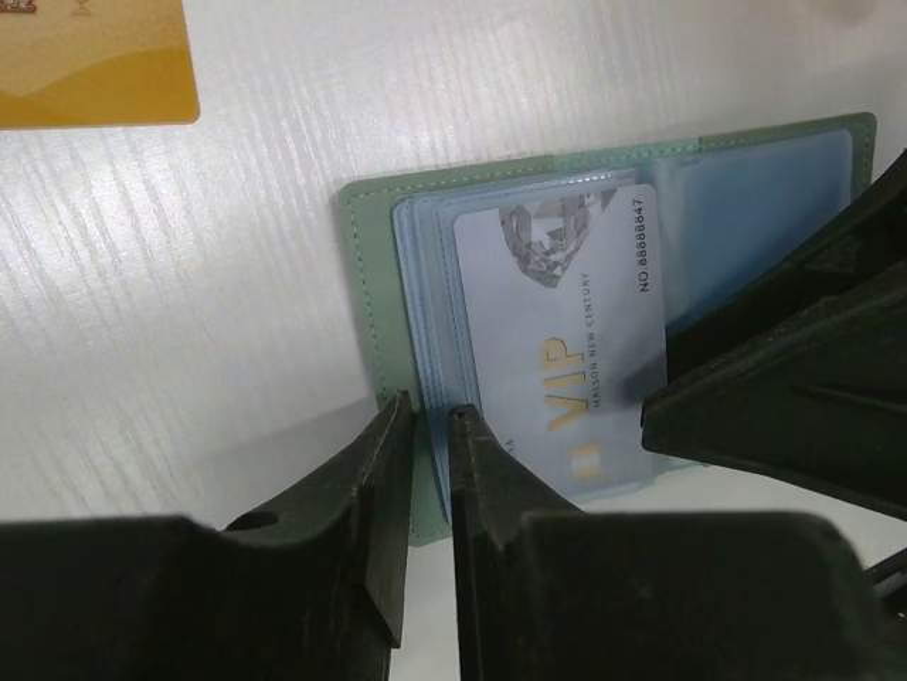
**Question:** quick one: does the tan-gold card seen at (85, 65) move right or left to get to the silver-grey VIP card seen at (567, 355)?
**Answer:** Right

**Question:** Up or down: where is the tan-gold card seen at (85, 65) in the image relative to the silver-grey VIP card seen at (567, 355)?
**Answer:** Up

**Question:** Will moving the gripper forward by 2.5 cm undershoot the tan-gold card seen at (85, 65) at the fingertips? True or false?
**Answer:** True

